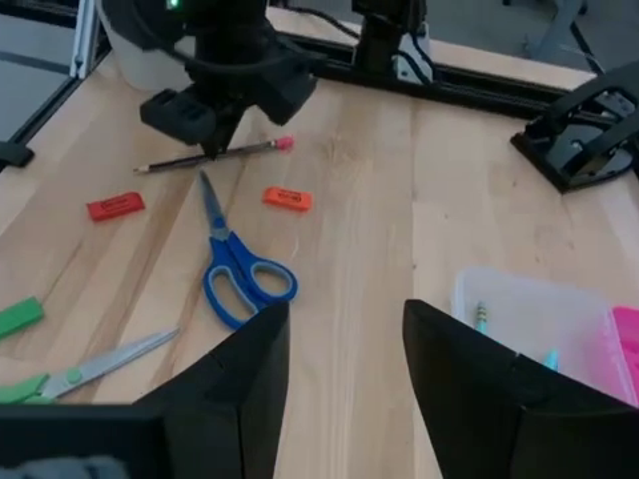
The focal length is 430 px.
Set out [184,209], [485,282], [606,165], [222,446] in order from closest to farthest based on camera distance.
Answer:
1. [222,446]
2. [485,282]
3. [184,209]
4. [606,165]

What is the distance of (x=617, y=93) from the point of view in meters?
0.53

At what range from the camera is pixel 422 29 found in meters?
0.67

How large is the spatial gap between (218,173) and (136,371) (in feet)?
0.73

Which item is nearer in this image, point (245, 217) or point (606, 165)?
point (245, 217)

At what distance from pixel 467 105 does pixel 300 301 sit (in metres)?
0.40

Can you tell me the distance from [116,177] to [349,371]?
301 mm

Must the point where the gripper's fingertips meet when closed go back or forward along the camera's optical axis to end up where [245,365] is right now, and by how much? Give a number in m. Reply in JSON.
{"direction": "back", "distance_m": 0.040}

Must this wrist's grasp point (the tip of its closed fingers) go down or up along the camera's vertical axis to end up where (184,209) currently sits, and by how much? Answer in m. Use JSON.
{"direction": "up", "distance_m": 0.049}

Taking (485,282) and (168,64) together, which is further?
(168,64)

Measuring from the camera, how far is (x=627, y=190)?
0.55 m

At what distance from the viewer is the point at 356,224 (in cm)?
44.2

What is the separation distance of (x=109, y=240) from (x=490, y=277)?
1.123 feet

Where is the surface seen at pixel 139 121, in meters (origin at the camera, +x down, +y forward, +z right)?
(-0.137, 0.491, -0.210)

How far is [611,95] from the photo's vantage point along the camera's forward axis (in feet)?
1.79

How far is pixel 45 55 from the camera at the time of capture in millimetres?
1993

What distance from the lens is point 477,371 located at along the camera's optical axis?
69 millimetres

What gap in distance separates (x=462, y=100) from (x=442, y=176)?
6.41 inches

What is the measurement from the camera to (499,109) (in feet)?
2.00

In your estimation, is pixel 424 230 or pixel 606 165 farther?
pixel 606 165

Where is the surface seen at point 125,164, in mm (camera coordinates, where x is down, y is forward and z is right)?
(-79, 446, -205)

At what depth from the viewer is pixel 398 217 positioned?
1.498 feet

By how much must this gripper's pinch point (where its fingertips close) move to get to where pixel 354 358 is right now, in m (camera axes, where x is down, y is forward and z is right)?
(0.077, 0.240, 0.022)

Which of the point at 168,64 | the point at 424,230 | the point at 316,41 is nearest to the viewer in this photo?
the point at 424,230

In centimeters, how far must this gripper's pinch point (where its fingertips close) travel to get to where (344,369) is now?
24.8

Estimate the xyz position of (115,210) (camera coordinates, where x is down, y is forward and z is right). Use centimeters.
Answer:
(-2.7, 39.8, -19.3)

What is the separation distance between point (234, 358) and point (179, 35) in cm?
30.2
